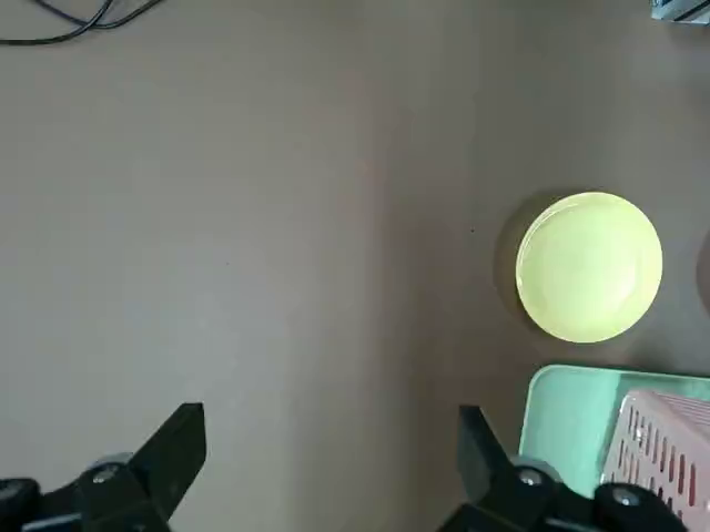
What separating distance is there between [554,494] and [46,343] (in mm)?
600

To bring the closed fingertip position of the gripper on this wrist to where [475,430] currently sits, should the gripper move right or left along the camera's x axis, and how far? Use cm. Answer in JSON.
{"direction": "right", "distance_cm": 4.1}

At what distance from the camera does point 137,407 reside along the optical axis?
20.93 inches

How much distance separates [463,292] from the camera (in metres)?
0.535

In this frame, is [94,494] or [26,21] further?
[26,21]

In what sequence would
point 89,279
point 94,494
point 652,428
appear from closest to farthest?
point 94,494, point 652,428, point 89,279

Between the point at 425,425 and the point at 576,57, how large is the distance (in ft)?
1.604

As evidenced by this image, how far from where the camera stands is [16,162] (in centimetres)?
49.5

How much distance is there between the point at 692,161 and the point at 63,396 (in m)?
0.833

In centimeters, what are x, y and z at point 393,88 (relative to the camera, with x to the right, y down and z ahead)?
(4.3, -21.7, 50.5)

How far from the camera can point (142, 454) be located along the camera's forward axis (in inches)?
4.28

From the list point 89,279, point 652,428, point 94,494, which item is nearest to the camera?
point 94,494

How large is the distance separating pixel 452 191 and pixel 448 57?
157 millimetres

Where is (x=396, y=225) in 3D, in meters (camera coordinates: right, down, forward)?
(0.048, -0.057, 0.523)

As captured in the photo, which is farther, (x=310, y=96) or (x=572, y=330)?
(x=572, y=330)

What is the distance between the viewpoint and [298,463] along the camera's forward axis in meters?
0.549

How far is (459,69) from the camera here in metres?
0.506

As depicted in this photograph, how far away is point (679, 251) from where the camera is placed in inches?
21.38

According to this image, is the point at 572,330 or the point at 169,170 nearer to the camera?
the point at 169,170

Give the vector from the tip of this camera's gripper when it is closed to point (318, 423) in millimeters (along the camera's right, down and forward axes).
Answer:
(-40, 142, 388)

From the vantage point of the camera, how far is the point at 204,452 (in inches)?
5.51

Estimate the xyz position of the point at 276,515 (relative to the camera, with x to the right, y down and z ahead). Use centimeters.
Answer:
(-10.4, 31.7, 55.5)

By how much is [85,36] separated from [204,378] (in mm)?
421

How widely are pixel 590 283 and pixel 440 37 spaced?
0.352 meters

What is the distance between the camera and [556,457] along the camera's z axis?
560 millimetres

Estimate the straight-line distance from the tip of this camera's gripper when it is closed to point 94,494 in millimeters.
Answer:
81

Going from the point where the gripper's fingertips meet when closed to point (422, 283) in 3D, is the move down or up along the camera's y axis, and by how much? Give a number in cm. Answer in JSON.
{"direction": "up", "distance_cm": 3.7}
